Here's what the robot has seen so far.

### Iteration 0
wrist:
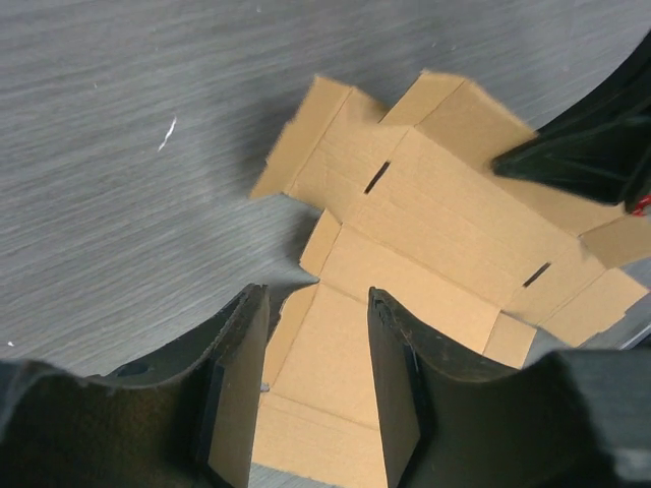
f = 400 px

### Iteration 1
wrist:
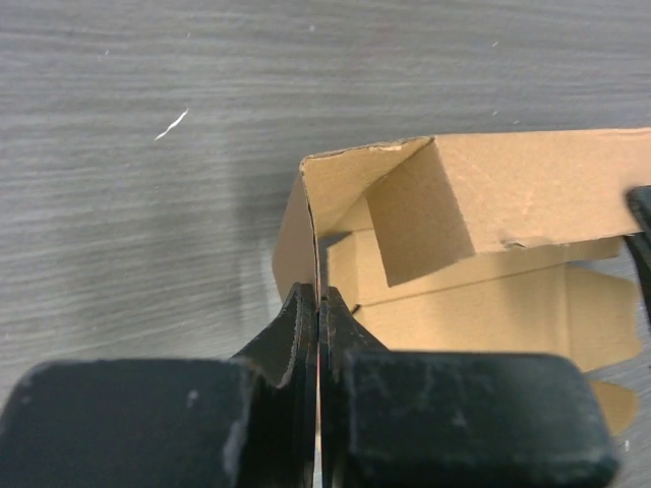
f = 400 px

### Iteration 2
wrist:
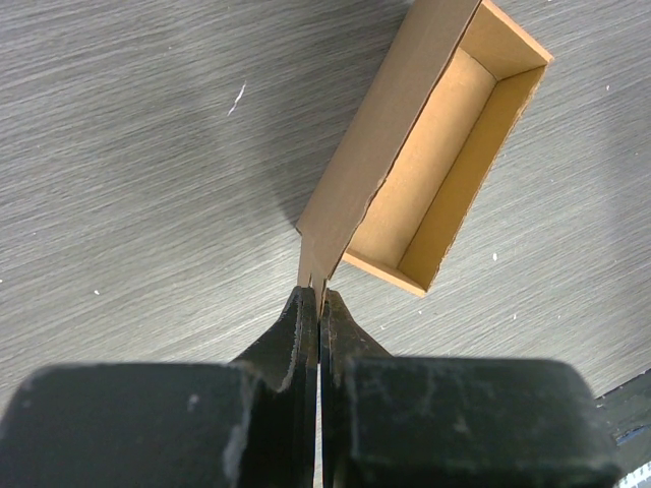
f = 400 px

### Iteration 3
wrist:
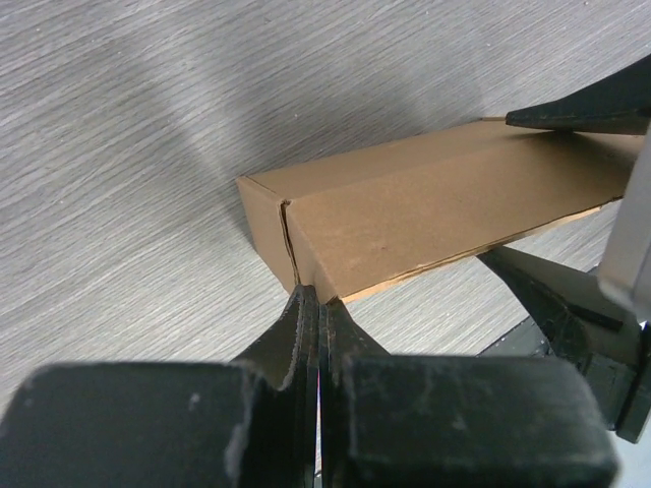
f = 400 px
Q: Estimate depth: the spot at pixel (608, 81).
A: Its depth is about 140 mm.
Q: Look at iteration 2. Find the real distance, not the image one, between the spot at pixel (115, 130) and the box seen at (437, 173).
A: Somewhere around 225 mm.
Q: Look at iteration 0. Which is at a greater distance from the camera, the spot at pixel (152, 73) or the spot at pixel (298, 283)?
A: the spot at pixel (298, 283)
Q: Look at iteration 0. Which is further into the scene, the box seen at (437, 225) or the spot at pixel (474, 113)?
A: The farther one is the box seen at (437, 225).
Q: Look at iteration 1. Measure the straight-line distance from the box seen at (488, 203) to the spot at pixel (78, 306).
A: roughly 197 mm
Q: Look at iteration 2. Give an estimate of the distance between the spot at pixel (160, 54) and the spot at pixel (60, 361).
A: I'd say 212 mm.
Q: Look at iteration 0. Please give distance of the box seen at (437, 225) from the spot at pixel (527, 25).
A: Straight line: 231 mm.
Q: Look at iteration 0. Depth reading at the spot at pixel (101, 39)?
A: About 247 mm from the camera.
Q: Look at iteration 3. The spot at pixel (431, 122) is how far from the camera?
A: 270 mm or so.
